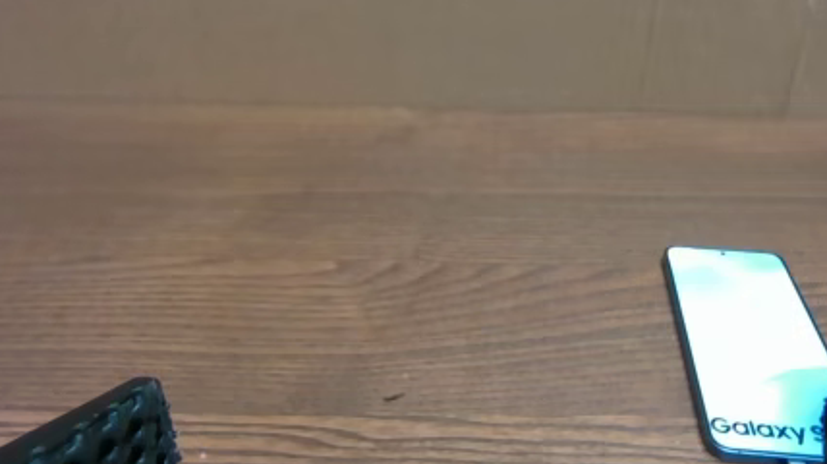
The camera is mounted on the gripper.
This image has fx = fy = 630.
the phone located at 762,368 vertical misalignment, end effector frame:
Down by 15.1 centimetres.
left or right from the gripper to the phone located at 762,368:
Right.
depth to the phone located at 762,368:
32.2 centimetres.
